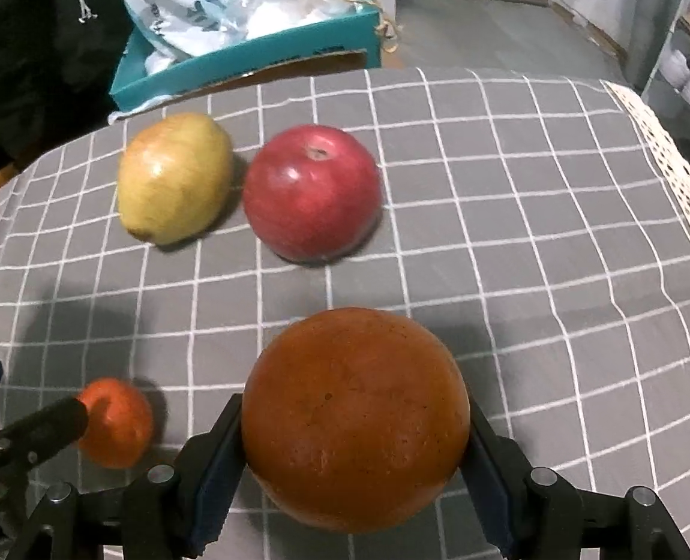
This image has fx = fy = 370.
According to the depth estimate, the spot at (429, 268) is 200 mm from the camera.
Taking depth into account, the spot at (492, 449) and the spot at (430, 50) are 1151 mm apart.
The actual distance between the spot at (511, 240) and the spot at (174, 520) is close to 208 mm.
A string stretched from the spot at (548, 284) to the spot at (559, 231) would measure 38 mm.
